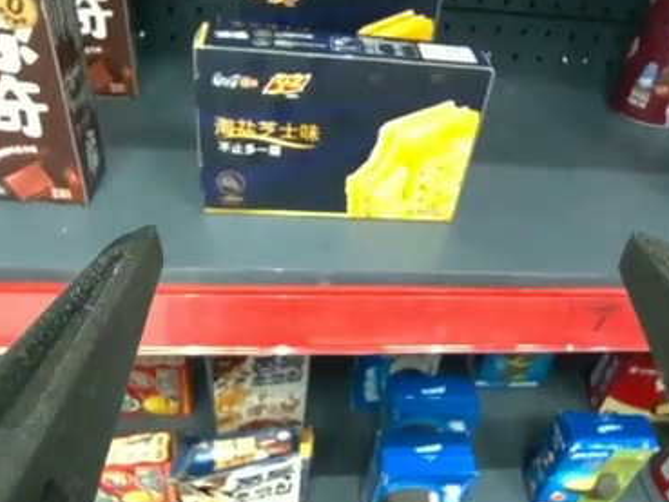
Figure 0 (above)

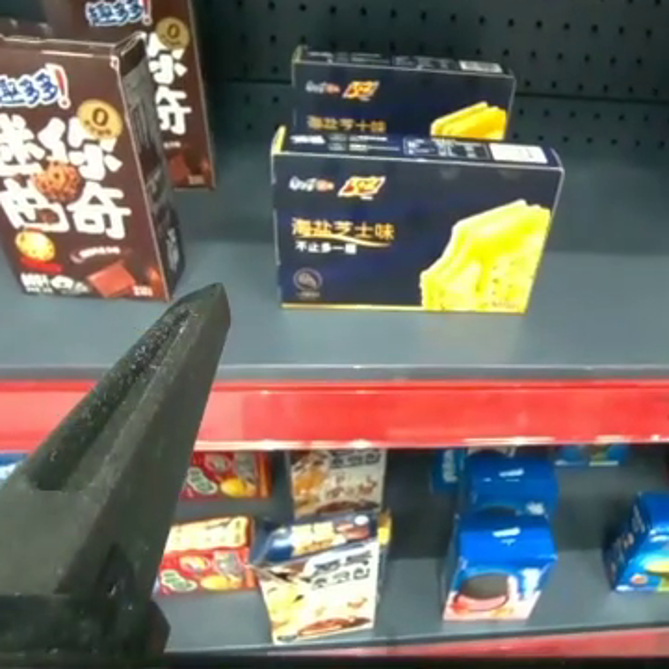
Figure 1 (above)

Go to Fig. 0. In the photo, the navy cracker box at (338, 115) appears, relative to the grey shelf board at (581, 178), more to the left.
